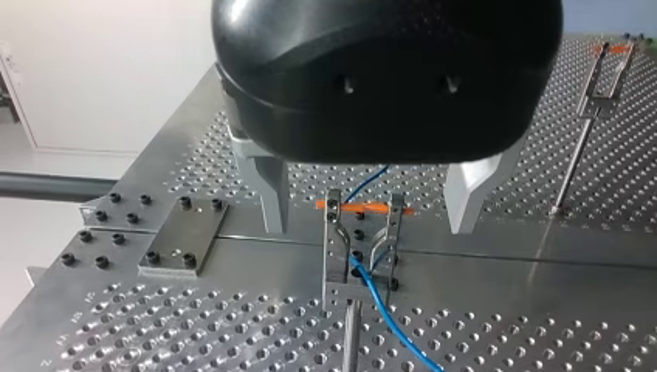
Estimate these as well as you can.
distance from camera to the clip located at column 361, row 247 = 17 in
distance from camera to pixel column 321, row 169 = 21 in
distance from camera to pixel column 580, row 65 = 32 in
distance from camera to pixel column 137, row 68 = 63 in
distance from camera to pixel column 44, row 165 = 70 in
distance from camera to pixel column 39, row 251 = 57 in
